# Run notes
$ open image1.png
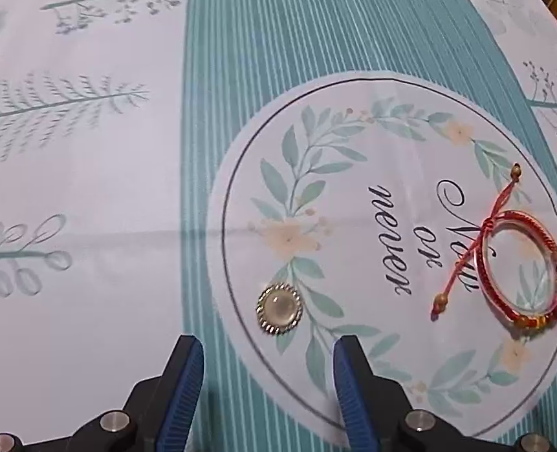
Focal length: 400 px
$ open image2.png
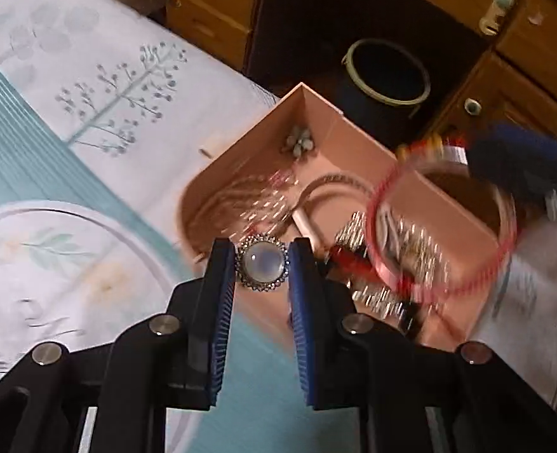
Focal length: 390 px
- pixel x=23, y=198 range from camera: 23 cm
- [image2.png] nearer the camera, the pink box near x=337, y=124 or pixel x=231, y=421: pixel x=231, y=421
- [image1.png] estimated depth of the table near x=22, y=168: 17 cm
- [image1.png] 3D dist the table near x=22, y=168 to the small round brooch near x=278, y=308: 14 cm
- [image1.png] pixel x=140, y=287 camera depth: 15 cm
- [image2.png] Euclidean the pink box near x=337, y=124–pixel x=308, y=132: 3 cm
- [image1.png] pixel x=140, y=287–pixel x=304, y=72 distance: 14 cm
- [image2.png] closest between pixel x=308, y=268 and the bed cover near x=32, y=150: pixel x=308, y=268
